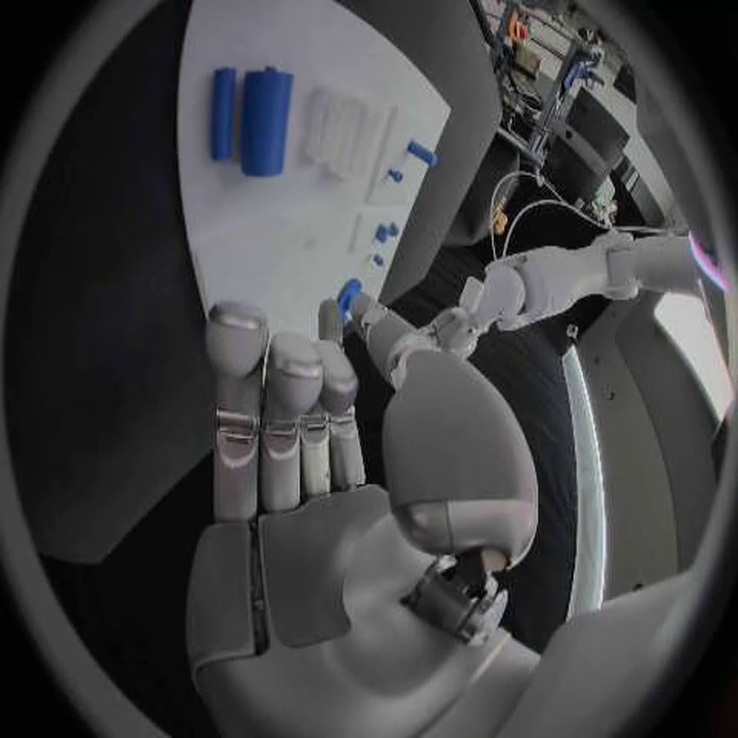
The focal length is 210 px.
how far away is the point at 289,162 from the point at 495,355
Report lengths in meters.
1.802
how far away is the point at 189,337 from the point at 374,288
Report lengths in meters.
0.372
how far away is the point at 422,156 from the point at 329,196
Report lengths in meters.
0.137
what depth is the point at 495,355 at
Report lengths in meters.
1.505
